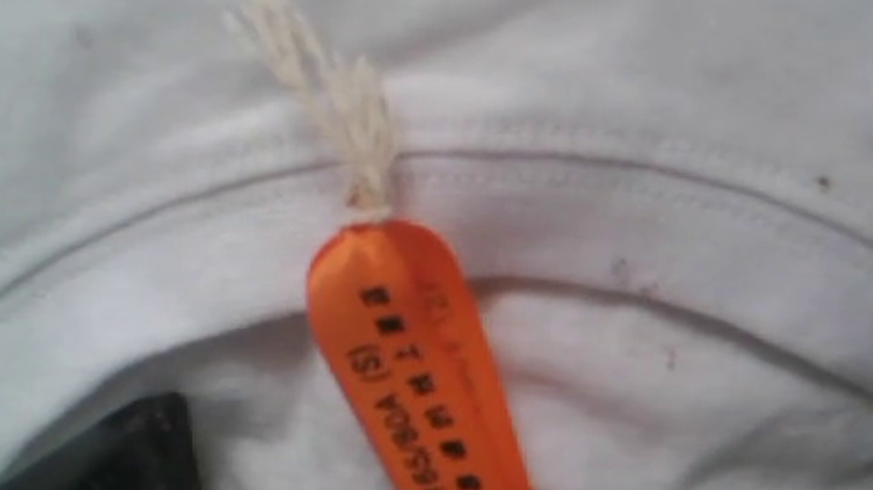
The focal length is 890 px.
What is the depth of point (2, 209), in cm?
11.8
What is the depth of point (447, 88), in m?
0.111
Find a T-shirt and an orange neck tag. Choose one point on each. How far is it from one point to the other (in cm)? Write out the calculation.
T-shirt: pixel (752, 95), depth ≈ 11.0 cm
Orange neck tag: pixel (394, 316), depth ≈ 10.2 cm
Difference in the image plane ≈ 5.0 cm
Depth difference = 11.0 - 10.2 = 0.8 cm
Total distance = sqrt(difference in the image plane^2 + depth difference^2) = sqrt(5.0^2 + 0.8^2) = 5.1 cm
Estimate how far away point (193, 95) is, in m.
0.113
